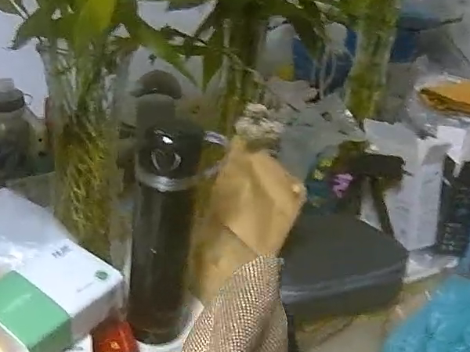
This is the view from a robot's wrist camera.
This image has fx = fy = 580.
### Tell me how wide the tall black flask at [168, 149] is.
57 millimeters

